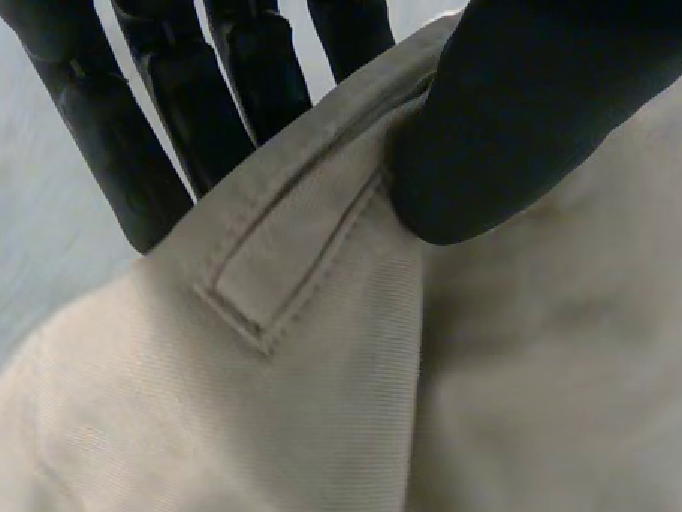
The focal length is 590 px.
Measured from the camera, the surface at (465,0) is 71.2 cm away.
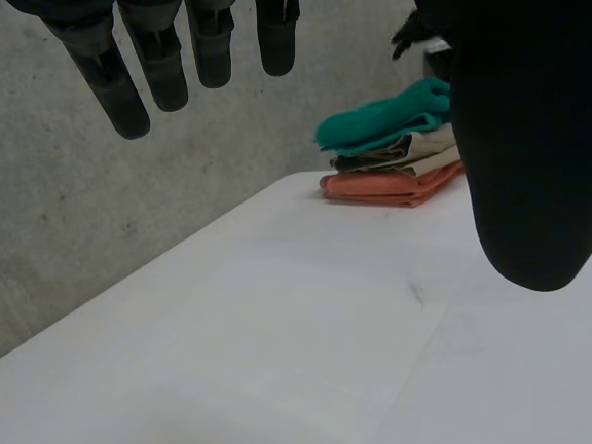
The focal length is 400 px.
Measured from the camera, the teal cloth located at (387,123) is 63.6 cm away.
